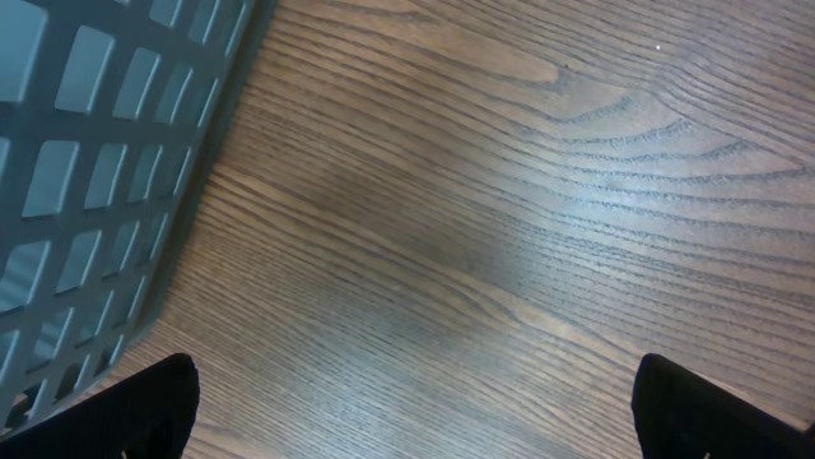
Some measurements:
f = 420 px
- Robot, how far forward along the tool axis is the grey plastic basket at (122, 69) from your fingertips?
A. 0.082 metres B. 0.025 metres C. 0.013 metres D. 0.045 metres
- A
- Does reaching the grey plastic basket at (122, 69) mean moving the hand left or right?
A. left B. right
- A
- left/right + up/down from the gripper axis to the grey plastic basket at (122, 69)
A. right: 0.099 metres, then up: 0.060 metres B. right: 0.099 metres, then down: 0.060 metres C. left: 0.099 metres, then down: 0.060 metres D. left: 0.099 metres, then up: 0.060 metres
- D
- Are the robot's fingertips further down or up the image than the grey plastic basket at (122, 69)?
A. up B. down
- B
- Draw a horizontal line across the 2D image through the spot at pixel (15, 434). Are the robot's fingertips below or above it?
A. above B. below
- A
